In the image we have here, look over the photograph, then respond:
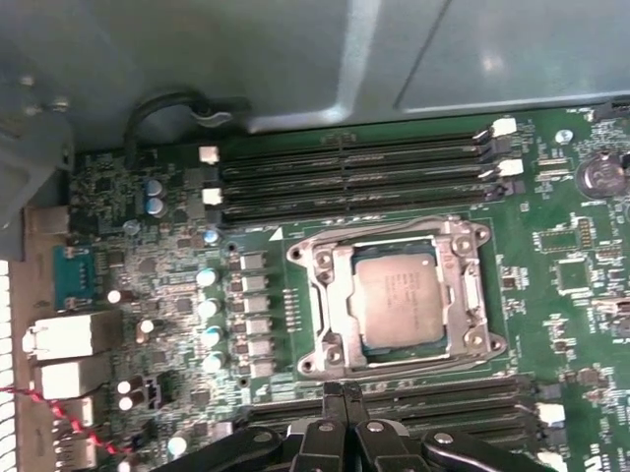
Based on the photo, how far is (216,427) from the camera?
18.4 cm

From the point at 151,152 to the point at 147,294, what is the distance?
7.3cm

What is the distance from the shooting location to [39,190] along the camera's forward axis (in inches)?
7.01

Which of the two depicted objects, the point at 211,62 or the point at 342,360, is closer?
the point at 211,62

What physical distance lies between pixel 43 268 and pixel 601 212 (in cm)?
27.6

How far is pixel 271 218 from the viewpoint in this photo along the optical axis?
7.62 inches

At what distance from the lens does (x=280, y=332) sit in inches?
7.60

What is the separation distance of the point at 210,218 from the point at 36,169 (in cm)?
6.8

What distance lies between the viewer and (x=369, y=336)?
0.186m

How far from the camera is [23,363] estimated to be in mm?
159

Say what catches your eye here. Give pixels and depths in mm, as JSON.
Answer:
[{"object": "cpu cover", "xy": [472, 285], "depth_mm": 191}, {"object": "dark green motherboard", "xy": [581, 276], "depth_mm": 198}]

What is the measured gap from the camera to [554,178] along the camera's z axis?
0.664 feet

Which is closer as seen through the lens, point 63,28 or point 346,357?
point 63,28

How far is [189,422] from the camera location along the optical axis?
18.9cm

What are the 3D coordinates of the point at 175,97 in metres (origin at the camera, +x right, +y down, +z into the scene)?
(-0.057, -0.058, 0.157)

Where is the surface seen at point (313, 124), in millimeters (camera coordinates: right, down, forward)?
(-1, -61, 203)

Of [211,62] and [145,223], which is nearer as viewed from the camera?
[211,62]

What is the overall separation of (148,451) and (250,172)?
146 mm
